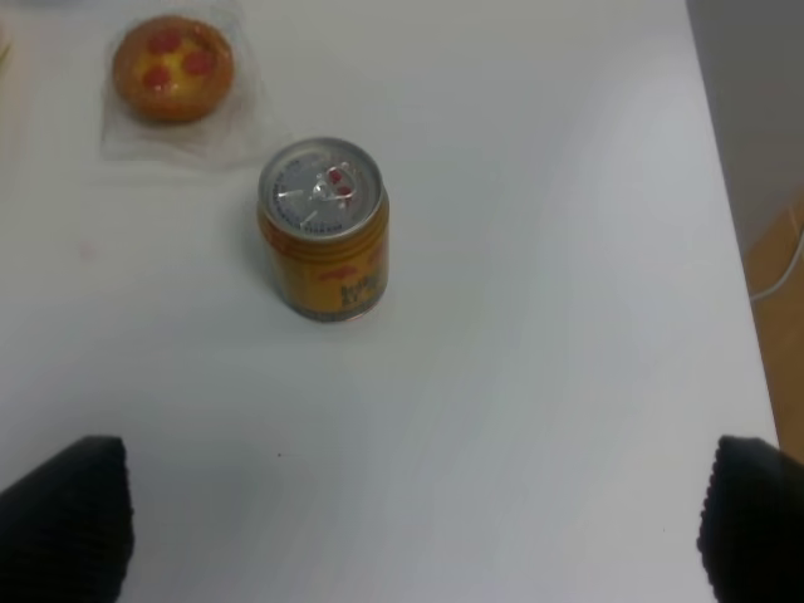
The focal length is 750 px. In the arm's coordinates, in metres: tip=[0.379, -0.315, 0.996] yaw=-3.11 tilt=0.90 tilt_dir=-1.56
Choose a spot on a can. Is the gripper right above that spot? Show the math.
Can: at (322, 212)
Where the gripper would land: below the picture
Offset right in the picture ≈ -0.037 m
Offset up in the picture ≈ 0.182 m
Picture right, in the arm's axes = (cos(yaw), sin(yaw)) = (cos(-3.11), sin(-3.11)) = (-1.000, -0.032)
Picture up, in the arm's axes = (-sin(yaw), cos(yaw)) = (0.032, -1.000)
Move = offset right × picture right + offset up × picture up = -0.037 × (-1.000, -0.032) + 0.182 × (0.032, -1.000) = (0.043, -0.181) m
Goal = tip + move = (0.379, -0.315) + (0.043, -0.181) = (0.422, -0.496) m
Distance to move = √(0.043² + (-0.181)²) = 0.186 m
Lined up (within 0.02 m)? 0.186 ≥ 0.02, so no
